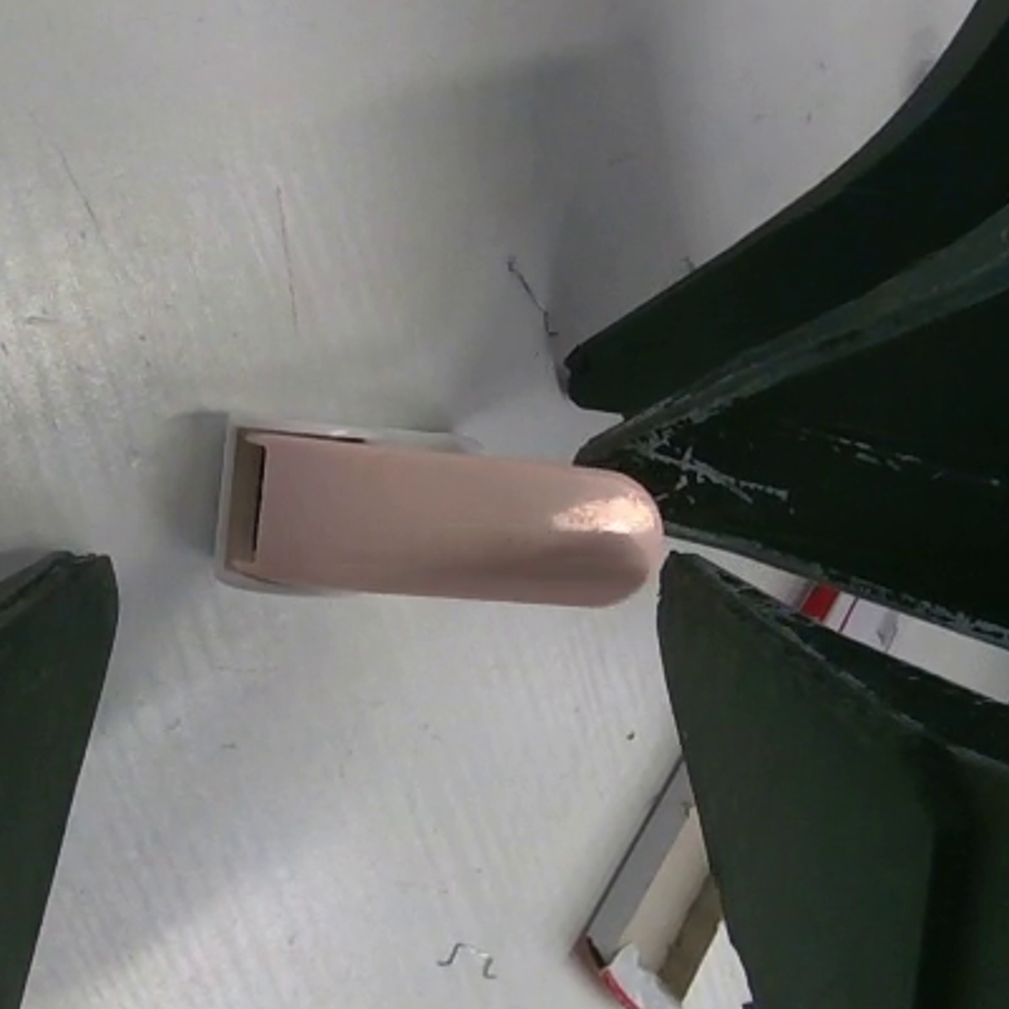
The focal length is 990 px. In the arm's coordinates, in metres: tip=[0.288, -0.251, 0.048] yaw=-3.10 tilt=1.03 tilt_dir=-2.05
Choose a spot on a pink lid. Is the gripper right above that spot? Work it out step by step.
Pink lid: pixel (429, 532)
Going straight down, the gripper lands at: (379, 572)
Gap right in the picture ≈ 0.004 m
Gap up in the picture ≈ 0.006 m
Picture right, in the arm's axes = (cos(yaw), sin(yaw)) = (cos(-3.10), sin(-3.10)) = (-0.999, -0.042)
Picture up, in the arm's axes = (-sin(yaw), cos(yaw)) = (0.042, -0.999)
Move = gap right × picture right + gap up × picture up = 0.004 × (-0.999, -0.042) + 0.006 × (0.042, -0.999) = (-0.004, -0.006) m
Target = tip + move = (0.288, -0.251) + (-0.004, -0.006) = (0.284, -0.257) m
Distance to move = √((-0.004)² + (-0.006)²) = 0.007 m
Lined up (within 0.02 m)? 0.007 < 0.02, so yes
